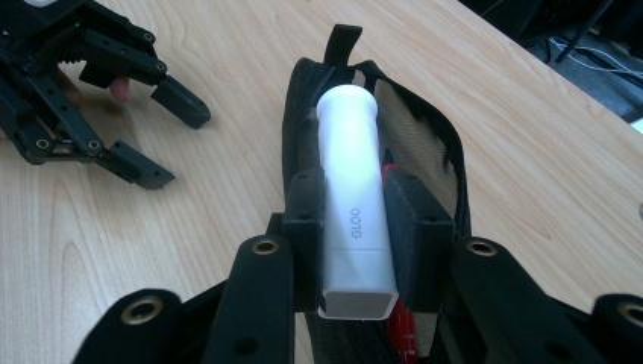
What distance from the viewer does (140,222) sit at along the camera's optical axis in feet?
0.68

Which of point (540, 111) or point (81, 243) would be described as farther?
point (540, 111)

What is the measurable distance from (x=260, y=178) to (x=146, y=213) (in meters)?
0.08

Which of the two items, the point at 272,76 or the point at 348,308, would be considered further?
the point at 272,76

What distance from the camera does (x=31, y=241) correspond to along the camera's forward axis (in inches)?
7.59

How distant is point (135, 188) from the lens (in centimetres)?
22.1

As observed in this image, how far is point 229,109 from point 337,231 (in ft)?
0.69

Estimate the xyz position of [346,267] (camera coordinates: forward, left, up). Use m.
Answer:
(0.087, -0.007, -0.023)

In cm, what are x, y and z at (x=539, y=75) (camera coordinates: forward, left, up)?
(35.9, -23.9, 11.7)

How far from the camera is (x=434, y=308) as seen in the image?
0.08 meters

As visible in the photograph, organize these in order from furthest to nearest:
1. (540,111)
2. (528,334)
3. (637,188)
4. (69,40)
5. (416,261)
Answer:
(540,111)
(637,188)
(69,40)
(416,261)
(528,334)

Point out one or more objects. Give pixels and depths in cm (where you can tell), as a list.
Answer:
- black pouch (423,152)
- glue stick (349,188): 10.4 cm

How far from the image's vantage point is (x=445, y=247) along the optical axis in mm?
76

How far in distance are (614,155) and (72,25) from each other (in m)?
0.43

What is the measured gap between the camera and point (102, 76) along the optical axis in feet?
0.75

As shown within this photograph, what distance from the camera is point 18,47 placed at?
0.17m

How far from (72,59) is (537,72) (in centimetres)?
42.5

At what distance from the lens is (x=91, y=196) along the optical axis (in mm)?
214
